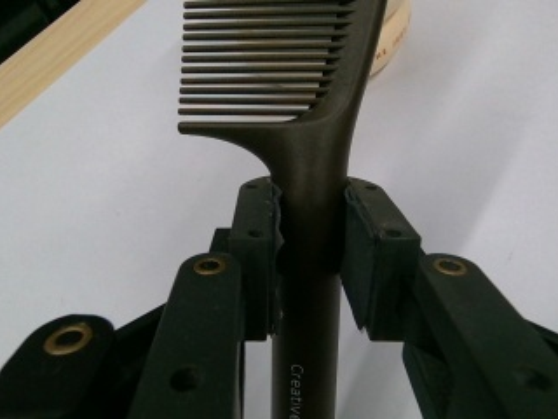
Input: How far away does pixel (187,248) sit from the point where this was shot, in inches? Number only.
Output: 7.4
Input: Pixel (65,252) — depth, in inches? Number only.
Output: 7.8
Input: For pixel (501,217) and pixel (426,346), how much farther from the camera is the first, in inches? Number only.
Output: 4.0
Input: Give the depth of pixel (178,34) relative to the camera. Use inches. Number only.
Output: 10.7
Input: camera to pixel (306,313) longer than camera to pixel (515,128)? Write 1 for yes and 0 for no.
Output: 0
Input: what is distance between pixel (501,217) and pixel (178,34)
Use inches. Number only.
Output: 9.4
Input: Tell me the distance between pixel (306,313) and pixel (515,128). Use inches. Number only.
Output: 6.4
